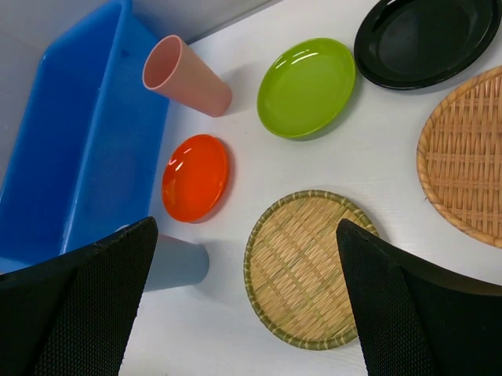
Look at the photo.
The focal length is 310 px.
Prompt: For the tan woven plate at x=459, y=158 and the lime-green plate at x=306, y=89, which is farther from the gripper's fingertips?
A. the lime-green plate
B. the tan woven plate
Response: A

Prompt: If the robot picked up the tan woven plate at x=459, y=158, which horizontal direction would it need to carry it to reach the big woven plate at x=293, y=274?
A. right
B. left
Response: B

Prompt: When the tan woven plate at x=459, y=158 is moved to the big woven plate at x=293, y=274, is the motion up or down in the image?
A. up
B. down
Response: B

